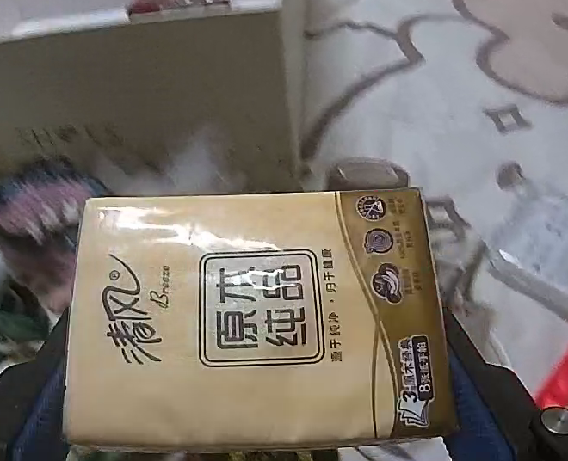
Operator: whether the surface at (365,119) is farther from the viewer than the surface at (51,100)
(Y/N)
Robot: Y.
Operator: Calculate the distance from the surface at (309,104) to the surface at (365,119). I need it in metres. Digits only.
Robot: 0.04
Operator: Need the farther of the surface at (527,168) and the surface at (309,104) from the camera.
Robot: surface at (309,104)
